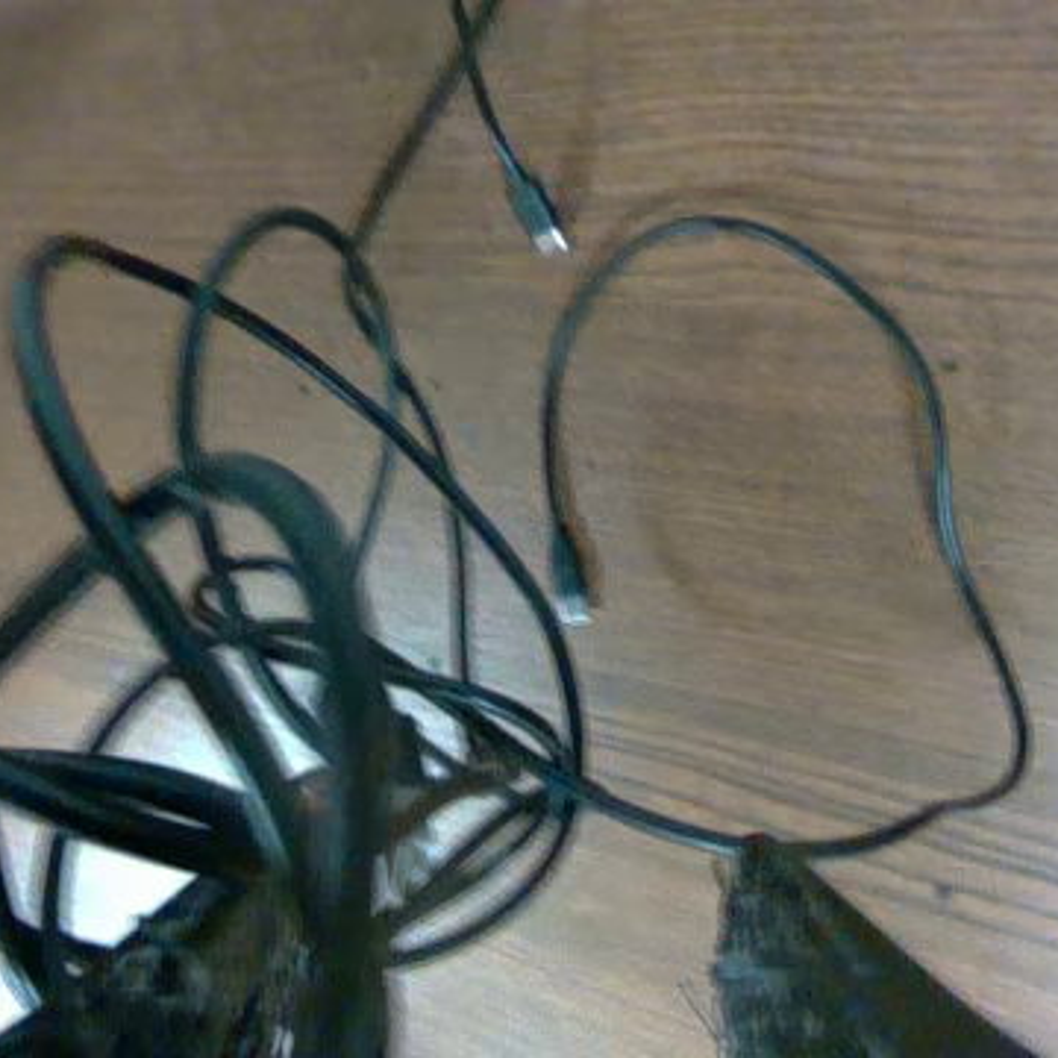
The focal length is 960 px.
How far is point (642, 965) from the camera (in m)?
0.318
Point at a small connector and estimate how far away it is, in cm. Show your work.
Location: (533, 204)
Edges: (516, 171), (555, 250)
Size in pixels = √((555 − 516)² + (250 − 171)²) = 88 px
Physical size ≈ 2.6 cm
Depth = focal length × physical size / size in pixels = 960 × 2.6 / 88 = 28.4 cm
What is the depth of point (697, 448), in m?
0.276
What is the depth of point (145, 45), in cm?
34.2
